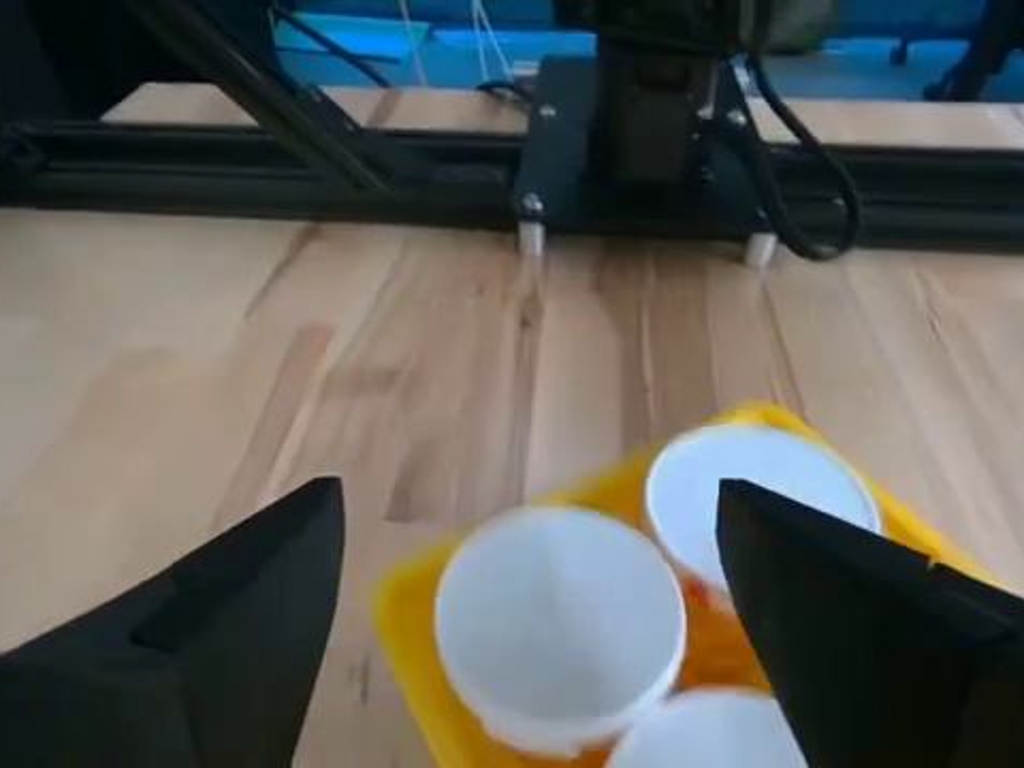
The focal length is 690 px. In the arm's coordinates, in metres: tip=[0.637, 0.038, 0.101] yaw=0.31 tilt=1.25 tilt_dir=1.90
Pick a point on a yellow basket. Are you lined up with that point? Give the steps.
Yellow basket: at (412, 664)
Going straight down, the gripper lands at: (541, 590)
Gap right in the picture ~ -0.024 m
Gap up in the picture ~ -0.008 m
Picture right, in the arm's axes = (cos(yaw), sin(yaw)) = (cos(0.31), sin(0.31)) = (0.952, 0.305)
Picture up, in the arm's axes = (-sin(yaw), cos(yaw)) = (-0.305, 0.952)
Move = gap right * picture right + gap up * picture up = -0.024 * (0.952, 0.305) + (-0.008) * (-0.305, 0.952) = (-0.020, -0.015) m
New position = tip + move = (0.637, 0.038) + (-0.020, -0.015) = (0.617, 0.023) m
Distance to move = sqrt((-0.020)**2 + (-0.015)**2) = 0.025 m
Lined up (within 0.02 m)? 0.025 >= 0.02, so no
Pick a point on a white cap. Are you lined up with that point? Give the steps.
White cap: at (730, 451)
Going straight down, the gripper lands at: (541, 590)
Gap right in the picture ~ 0.043 m
Gap up in the picture ~ 0.033 m
Picture right, in the arm's axes = (cos(yaw), sin(yaw)) = (cos(0.31), sin(0.31)) = (0.952, 0.305)
Picture up, in the arm's axes = (-sin(yaw), cos(yaw)) = (-0.305, 0.952)
Move = gap right * picture right + gap up * picture up = 0.043 * (0.952, 0.305) + 0.033 * (-0.305, 0.952) = (0.031, 0.045) m
New position = tip + move = (0.637, 0.038) + (0.031, 0.045) = (0.668, 0.083) m
Distance to move = sqrt(0.031**2 + 0.045**2) = 0.055 m
Lined up (within 0.02 m)? 0.055 >= 0.02, so no
